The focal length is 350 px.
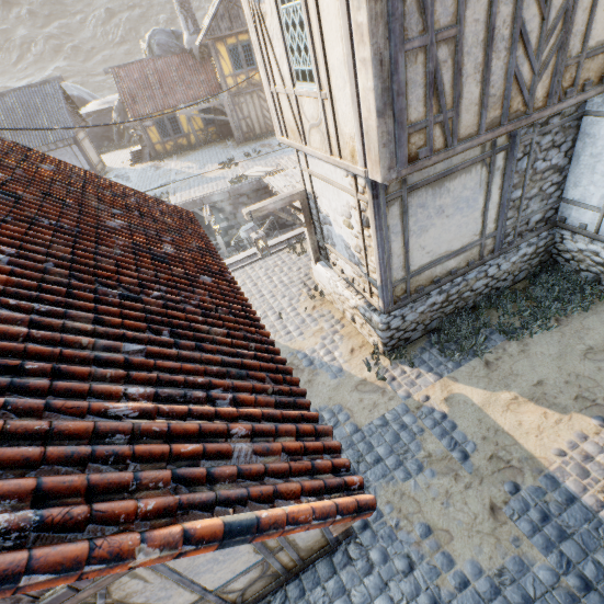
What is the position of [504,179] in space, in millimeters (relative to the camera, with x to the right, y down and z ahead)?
(3962, -2378, 6748)

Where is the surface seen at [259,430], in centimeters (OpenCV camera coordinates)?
(-34, 106, 285)

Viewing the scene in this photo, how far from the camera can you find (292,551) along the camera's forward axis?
4521 millimetres

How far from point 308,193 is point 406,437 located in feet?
18.7

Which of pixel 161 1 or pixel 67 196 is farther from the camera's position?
pixel 161 1

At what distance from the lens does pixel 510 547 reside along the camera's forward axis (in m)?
4.58

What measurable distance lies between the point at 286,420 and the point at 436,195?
197 inches

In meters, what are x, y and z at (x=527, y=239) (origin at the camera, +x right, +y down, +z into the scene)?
(5.30, -1.45, 8.04)

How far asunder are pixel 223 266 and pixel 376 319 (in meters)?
3.29

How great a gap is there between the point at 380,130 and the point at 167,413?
4.16m

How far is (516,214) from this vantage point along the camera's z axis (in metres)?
7.49

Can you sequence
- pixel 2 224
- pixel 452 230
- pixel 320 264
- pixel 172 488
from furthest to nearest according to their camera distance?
pixel 320 264 > pixel 452 230 > pixel 2 224 > pixel 172 488

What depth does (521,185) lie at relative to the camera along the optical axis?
7097 mm

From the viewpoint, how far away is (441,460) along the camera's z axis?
5688 millimetres

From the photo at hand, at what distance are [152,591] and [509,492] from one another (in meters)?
4.93

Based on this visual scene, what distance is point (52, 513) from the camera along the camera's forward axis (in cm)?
168

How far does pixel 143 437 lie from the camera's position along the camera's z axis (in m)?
2.33

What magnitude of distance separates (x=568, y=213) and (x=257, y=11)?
768 centimetres

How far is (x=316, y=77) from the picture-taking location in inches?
210

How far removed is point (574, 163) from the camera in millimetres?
7345

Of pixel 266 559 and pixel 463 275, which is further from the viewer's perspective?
pixel 463 275

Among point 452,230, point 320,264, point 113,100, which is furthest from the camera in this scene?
point 113,100

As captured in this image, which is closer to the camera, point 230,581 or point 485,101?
point 230,581
